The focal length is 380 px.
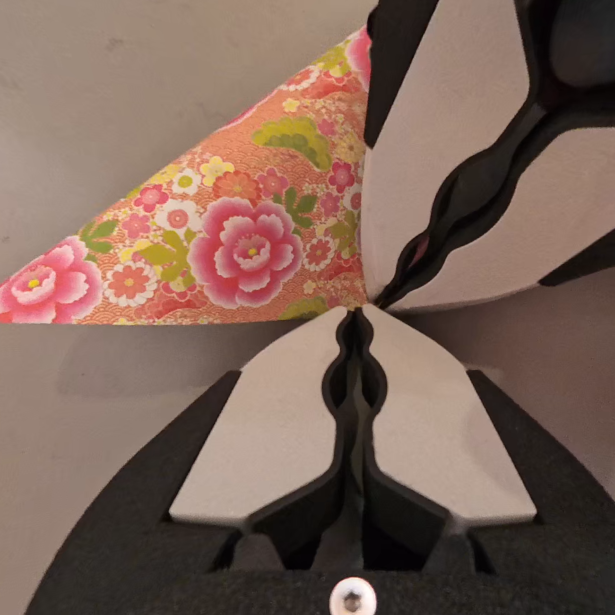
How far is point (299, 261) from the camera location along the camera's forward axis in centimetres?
12.9

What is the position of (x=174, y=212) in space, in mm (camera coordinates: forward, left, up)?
(116, 36, 25)

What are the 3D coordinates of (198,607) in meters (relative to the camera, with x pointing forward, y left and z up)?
(0.048, 0.014, -0.039)

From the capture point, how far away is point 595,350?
0.431 feet

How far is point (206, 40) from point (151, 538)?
0.637 feet

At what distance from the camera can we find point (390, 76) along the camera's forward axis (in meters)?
0.092

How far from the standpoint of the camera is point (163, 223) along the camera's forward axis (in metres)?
0.116

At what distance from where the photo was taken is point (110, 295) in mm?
112

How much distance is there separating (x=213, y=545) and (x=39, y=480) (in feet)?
0.385

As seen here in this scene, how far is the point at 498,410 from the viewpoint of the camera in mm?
76

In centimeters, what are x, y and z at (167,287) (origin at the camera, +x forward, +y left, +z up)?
(11.5, 3.8, 0.5)

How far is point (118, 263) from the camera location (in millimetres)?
113

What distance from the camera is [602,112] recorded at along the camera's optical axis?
7.4 cm

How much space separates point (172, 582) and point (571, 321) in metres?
0.150

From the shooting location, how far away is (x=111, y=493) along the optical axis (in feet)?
0.227
